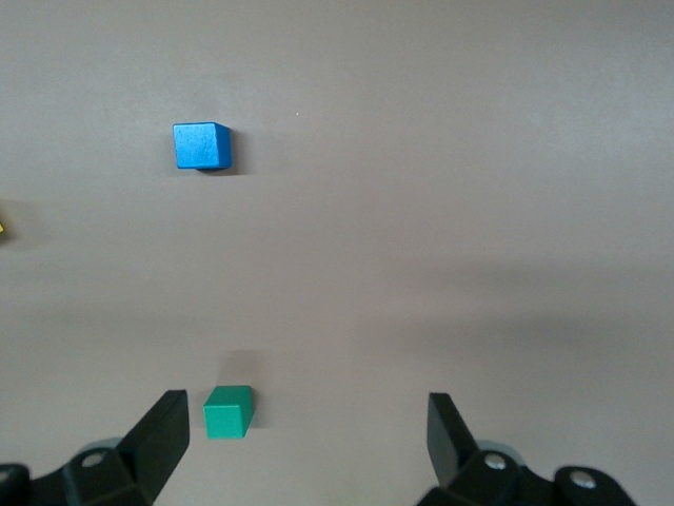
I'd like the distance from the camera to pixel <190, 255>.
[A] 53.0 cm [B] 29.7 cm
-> A
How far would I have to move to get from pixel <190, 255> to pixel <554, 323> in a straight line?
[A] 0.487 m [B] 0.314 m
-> A
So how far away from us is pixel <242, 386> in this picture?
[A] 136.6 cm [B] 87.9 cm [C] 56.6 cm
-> C
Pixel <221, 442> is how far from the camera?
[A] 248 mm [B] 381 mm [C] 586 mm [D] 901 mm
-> C
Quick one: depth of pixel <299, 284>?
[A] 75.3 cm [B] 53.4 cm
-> B
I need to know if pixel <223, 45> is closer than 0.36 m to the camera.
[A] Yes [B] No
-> B
